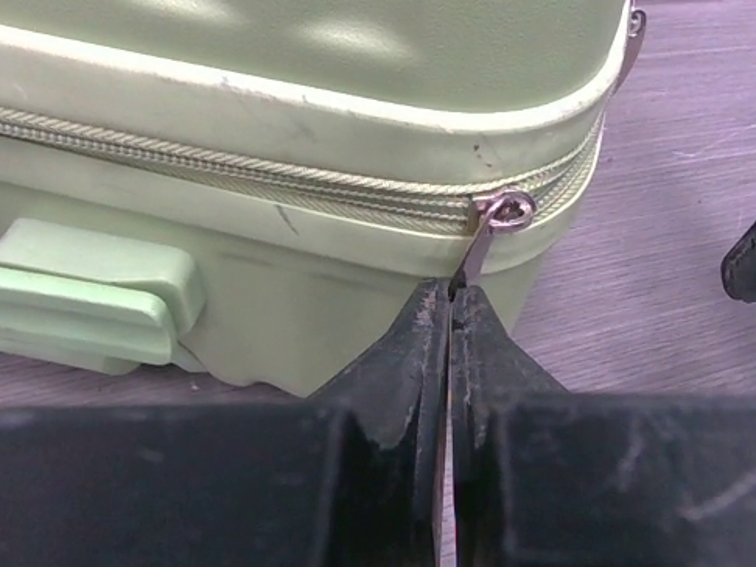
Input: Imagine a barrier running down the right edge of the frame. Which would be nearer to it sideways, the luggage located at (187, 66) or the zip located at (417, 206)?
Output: The zip.
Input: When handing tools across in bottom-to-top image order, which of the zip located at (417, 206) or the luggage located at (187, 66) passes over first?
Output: The zip.
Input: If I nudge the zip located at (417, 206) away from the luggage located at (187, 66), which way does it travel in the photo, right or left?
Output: Right.
